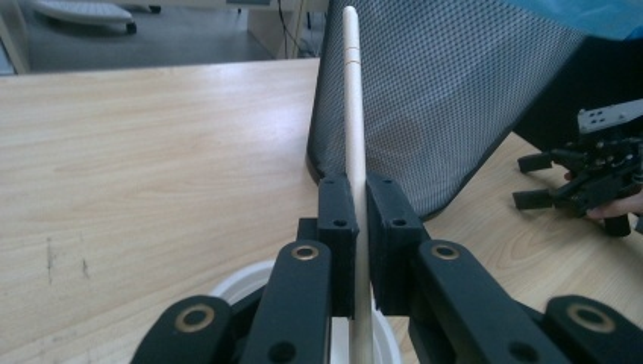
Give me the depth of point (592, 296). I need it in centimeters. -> 34.5
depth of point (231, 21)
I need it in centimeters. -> 217.3
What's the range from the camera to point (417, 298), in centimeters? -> 7.6
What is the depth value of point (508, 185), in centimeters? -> 45.7
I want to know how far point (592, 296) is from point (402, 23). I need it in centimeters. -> 34.7
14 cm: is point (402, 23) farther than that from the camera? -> yes
